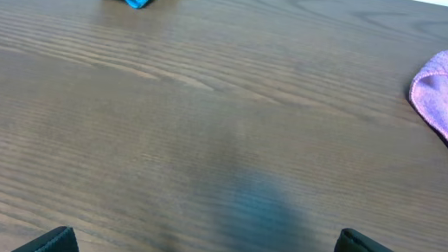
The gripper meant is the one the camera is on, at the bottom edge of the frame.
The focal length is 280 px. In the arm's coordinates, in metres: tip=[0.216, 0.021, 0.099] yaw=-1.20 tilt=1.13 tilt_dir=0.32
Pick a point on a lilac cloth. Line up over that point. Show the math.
Lilac cloth: pixel (444, 86)
Where the gripper would land: below the image
Gap right in the image ≈ 0.318 m
Gap up in the image ≈ 0.244 m
Image right, in the arm's axes = (cos(yaw), sin(yaw)) = (cos(-1.20), sin(-1.20)) = (0.362, -0.932)
Image up, in the arm's axes = (-sin(yaw), cos(yaw)) = (0.932, 0.362)
Move = gap right × image right + gap up × image up = 0.318 × (0.362, -0.932) + 0.244 × (0.932, 0.362) = (0.343, -0.208) m
New position = tip + move = (0.216, 0.021) + (0.343, -0.208) = (0.559, -0.187) m
Distance to move = √(0.343² + (-0.208)²) = 0.401 m
Lined up before moving (within 0.02 m)? 0.401 ≥ 0.02, so no
